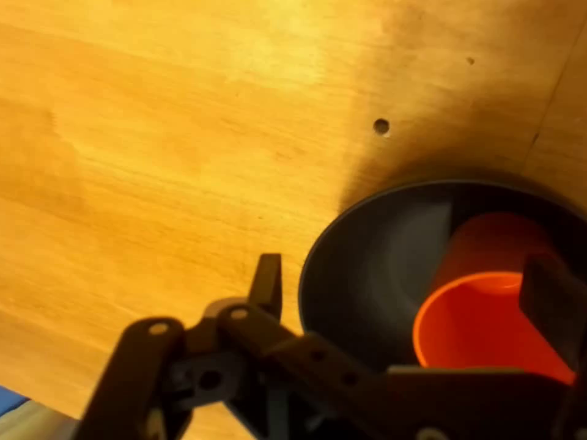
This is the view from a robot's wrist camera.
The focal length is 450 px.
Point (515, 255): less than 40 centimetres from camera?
yes
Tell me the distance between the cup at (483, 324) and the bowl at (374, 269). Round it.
A straight line from the cup at (483, 324) to the bowl at (374, 269) would be 8 centimetres long.
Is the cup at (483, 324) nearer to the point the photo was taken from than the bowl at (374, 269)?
yes
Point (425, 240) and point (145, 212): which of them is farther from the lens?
Comparing point (145, 212) and point (425, 240), the more distant object is point (145, 212).
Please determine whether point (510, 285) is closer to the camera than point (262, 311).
no
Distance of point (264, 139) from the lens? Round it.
The distance from the camera to point (264, 139) is 29 centimetres.
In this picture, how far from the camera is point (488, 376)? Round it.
Point (488, 376) sits 9 centimetres from the camera.
